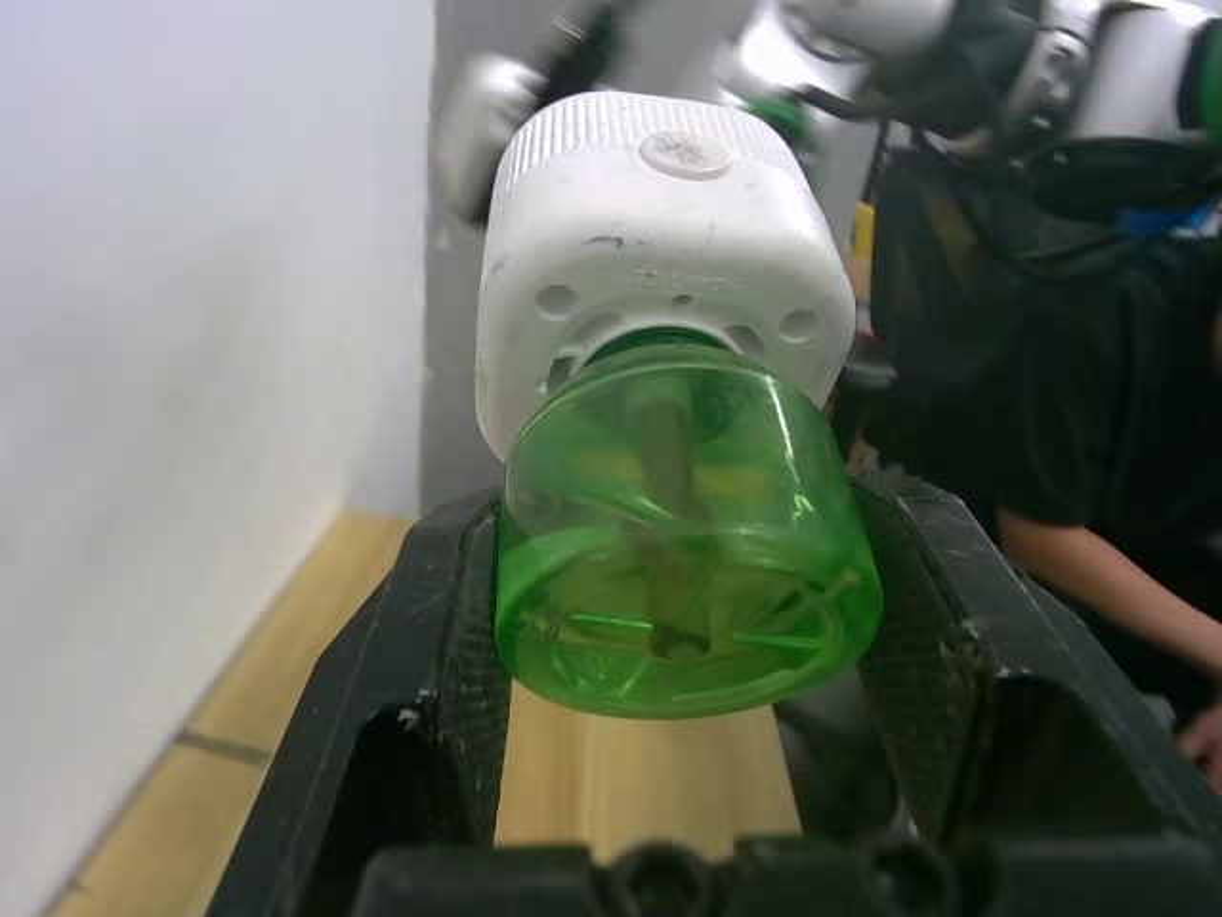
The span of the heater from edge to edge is 5 centimeters.
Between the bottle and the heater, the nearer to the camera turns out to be the bottle.
